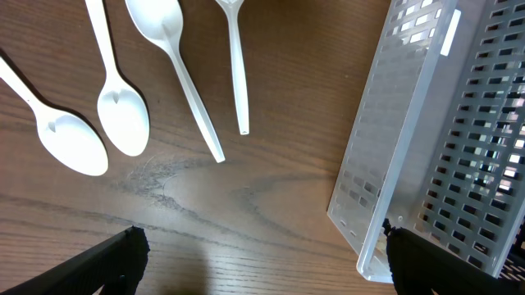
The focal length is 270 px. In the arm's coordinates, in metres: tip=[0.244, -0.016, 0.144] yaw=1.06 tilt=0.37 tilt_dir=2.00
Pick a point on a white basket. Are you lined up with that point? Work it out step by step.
White basket: pixel (432, 171)
Spot straight below the gripper: (225, 157)
Offset right in the picture ≈ 0.223 m
Offset up in the picture ≈ -0.021 m
Picture right, in the arm's axes = (cos(yaw), sin(yaw)) = (cos(1.06), sin(1.06)) = (0.489, 0.872)
Picture up, in the arm's axes = (-sin(yaw), cos(yaw)) = (-0.872, 0.489)
Move = offset right × picture right + offset up × picture up = 0.223 × (0.489, 0.872) + (-0.021) × (-0.872, 0.489) = (0.127, 0.184) m
Target = tip + move = (0.244, -0.016) + (0.127, 0.184) = (0.371, 0.168) m
Distance to move = √(0.127² + 0.184²) = 0.224 m
Lined up (within 0.02 m)? 0.224 ≥ 0.02, so no
